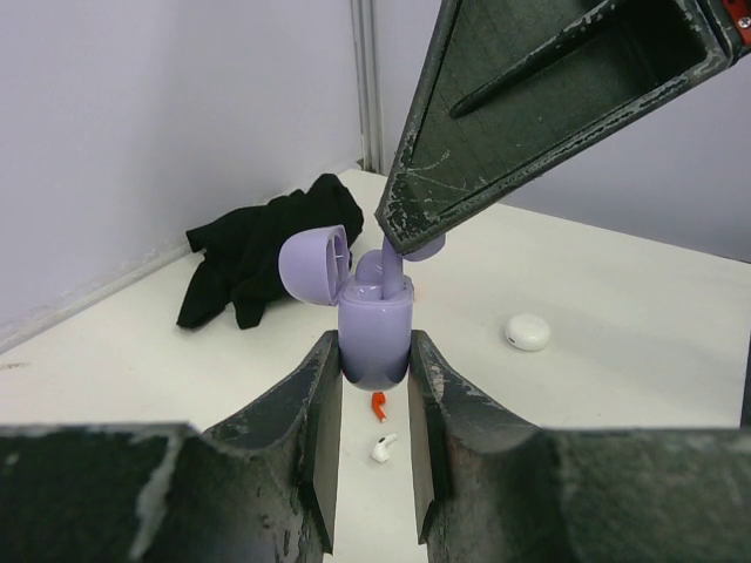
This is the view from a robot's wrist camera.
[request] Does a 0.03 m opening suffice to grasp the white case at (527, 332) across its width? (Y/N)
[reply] N
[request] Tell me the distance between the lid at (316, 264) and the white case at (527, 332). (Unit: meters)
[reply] 0.416 m
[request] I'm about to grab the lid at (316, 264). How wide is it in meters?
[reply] 0.020 m
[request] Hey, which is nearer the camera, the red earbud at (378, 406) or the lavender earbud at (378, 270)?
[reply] The lavender earbud
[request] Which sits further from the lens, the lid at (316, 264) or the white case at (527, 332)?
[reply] The white case
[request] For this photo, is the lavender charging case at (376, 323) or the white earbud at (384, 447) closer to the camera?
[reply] The lavender charging case
